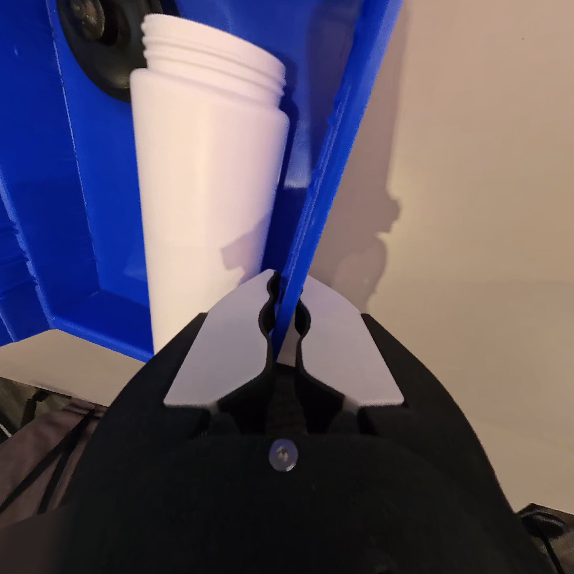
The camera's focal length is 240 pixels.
[INFO] nearer item, the surface at <532, 245> vs the surface at <316, 510>: the surface at <316, 510>
[INFO] nearer item, the surface at <416, 98> vs the surface at <169, 456>: the surface at <169, 456>
[INFO] nearer item, the surface at <295, 123> vs the surface at <221, 157>: the surface at <221, 157>
[INFO] distance from the surface at <169, 456> to the surface at <532, 245>: 21.8 centimetres
[INFO] real distance the surface at <290, 357> to the surface at <295, 123>: 20.0 centimetres
[INFO] real distance the surface at <316, 510> to the surface at <416, 98>: 18.1 centimetres
[INFO] the surface at <290, 357> depth from viewpoint: 24.9 centimetres
